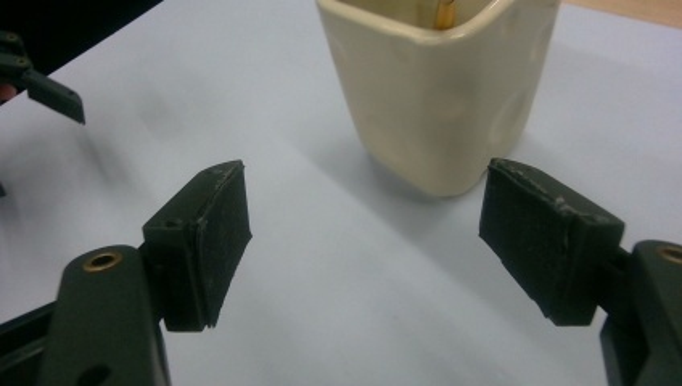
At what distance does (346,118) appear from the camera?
0.259 m

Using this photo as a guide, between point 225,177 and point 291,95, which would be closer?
point 225,177

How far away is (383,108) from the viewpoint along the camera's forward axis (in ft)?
0.542

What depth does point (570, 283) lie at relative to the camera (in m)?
0.073

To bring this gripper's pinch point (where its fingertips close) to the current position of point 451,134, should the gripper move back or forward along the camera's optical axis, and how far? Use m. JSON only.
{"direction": "forward", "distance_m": 0.041}

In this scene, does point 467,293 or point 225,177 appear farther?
point 467,293

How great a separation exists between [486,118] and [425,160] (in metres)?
0.034

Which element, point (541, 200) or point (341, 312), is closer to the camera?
point (541, 200)

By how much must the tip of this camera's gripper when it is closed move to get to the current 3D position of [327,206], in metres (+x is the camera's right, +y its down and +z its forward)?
(-0.017, 0.002, 0.108)

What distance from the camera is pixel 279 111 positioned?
0.927ft

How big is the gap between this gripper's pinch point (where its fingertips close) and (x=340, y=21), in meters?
0.082

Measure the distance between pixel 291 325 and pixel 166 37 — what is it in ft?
1.228

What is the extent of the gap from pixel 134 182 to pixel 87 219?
44 millimetres

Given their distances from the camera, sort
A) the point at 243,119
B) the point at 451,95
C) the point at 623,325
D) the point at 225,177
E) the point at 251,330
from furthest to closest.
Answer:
the point at 243,119, the point at 251,330, the point at 451,95, the point at 225,177, the point at 623,325

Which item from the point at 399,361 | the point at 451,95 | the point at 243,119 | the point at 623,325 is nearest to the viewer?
the point at 623,325

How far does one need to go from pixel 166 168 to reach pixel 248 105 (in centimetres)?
8.4

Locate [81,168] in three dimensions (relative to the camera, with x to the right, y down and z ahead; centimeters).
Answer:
(-23.2, -2.2, 31.0)

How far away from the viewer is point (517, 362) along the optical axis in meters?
0.150

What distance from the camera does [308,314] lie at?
186 millimetres

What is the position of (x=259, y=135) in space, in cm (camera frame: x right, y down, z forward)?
(-6.3, -4.4, 27.2)

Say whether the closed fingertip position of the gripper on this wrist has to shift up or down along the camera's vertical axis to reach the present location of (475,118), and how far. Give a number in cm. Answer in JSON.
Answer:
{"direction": "up", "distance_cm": 3.8}

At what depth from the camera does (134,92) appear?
1.167 ft

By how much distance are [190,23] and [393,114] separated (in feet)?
1.162

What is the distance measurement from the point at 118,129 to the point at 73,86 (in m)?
0.133

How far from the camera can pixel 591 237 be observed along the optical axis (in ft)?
0.226

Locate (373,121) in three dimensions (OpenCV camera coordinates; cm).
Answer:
(1.7, -3.7, 18.3)

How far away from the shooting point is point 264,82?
0.308 metres
